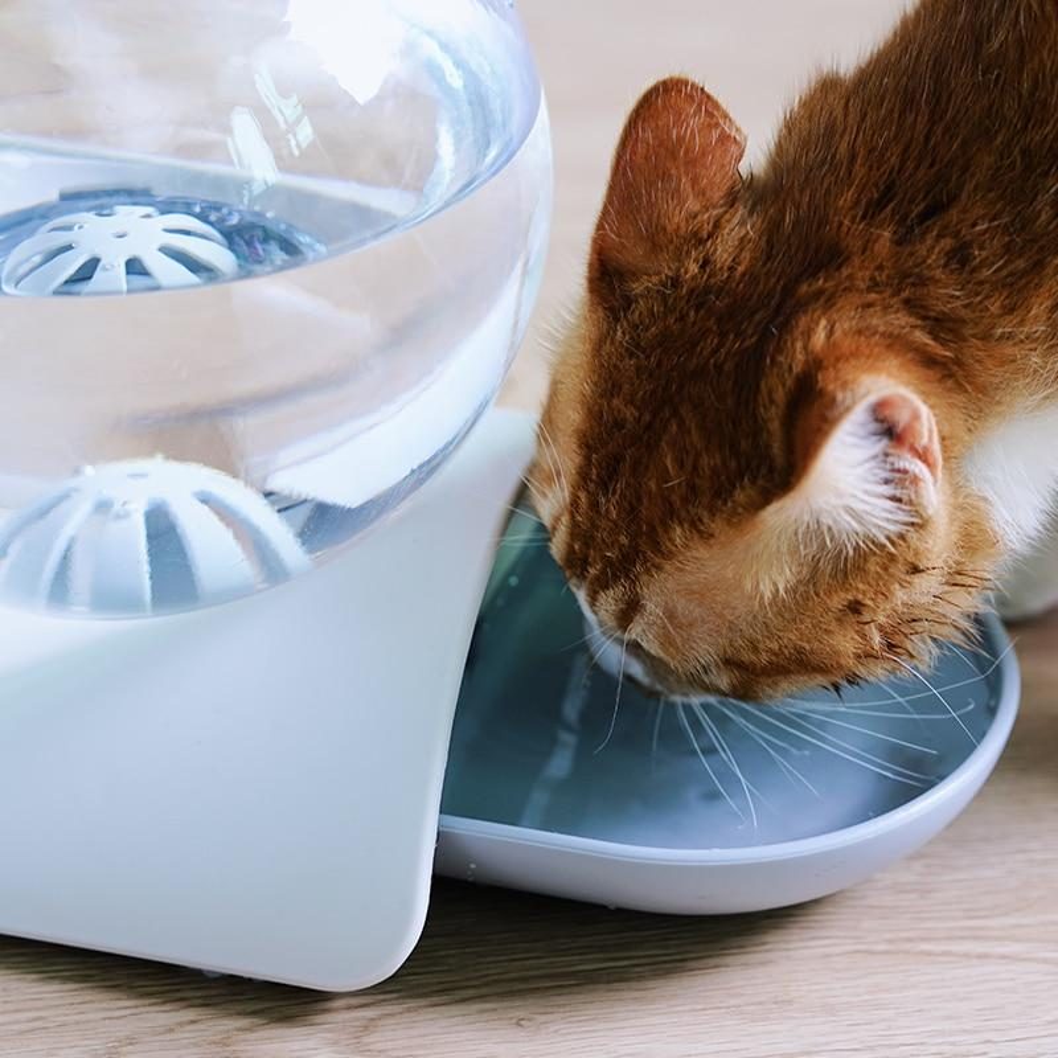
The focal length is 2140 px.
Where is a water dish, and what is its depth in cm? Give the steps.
Pixel: (696, 763)
Edge pixels: (450, 755), (981, 779)
Span in the image = √((981 - 450)² + (779 - 755)²) = 532 px
True span ≈ 12.5 cm
Distance from the camera = focal length × true span / span in the image = 2140 × 12.5 / 532 = 50.3 cm
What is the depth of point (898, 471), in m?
0.42
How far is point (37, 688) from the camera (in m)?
0.49
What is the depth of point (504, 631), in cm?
54.3
